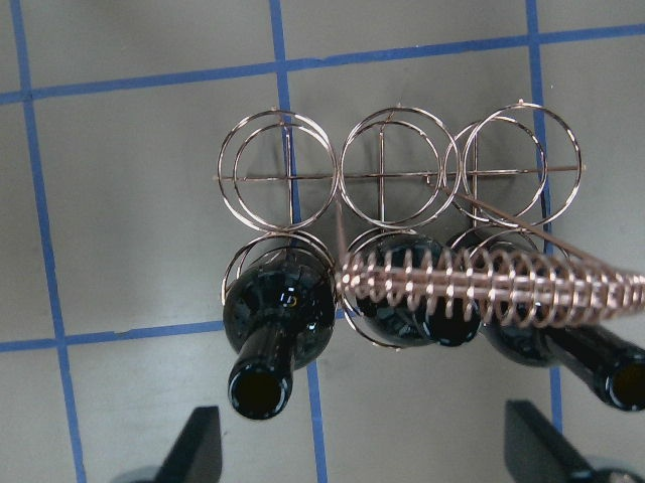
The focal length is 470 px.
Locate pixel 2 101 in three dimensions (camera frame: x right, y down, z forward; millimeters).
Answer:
(-309, -131, 438)

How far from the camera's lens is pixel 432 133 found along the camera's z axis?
43.9 cm

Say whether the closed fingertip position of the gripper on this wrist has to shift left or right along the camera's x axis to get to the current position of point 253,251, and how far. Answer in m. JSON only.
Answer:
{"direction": "left", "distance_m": 0.083}

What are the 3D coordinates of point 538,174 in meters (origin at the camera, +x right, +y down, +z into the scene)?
(0.199, -0.061, 0.441)

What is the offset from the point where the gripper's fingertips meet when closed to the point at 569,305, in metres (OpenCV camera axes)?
(0.057, -0.041, -0.029)

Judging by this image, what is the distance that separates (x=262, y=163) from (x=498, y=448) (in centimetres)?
36.7

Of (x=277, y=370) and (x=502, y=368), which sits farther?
(x=502, y=368)

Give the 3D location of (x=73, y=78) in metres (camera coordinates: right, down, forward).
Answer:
(-0.240, -0.151, 0.436)

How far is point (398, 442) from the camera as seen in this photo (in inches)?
18.31

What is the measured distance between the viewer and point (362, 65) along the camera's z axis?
0.434 metres

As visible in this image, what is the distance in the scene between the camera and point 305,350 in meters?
0.260

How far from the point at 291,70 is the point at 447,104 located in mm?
149

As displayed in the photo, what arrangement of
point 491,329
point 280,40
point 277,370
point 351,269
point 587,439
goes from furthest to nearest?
point 587,439
point 280,40
point 491,329
point 277,370
point 351,269

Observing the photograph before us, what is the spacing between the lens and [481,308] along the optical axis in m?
0.137

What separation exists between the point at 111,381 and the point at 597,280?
1.511ft

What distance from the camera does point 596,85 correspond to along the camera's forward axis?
433mm

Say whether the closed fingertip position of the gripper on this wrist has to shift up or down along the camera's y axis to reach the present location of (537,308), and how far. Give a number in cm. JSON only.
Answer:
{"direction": "up", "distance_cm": 3.9}

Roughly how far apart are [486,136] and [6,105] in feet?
1.494

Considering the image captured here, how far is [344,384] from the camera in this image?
0.461m

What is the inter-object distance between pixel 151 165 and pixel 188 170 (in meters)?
0.036

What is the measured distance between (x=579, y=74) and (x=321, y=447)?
43.7cm

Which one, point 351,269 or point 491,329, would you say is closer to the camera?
point 351,269

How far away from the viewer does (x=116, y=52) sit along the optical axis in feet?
1.424

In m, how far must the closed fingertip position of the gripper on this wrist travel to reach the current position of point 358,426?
0.331

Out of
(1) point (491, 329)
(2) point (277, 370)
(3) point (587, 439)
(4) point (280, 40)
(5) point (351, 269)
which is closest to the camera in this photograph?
(5) point (351, 269)

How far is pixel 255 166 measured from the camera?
1.453 feet
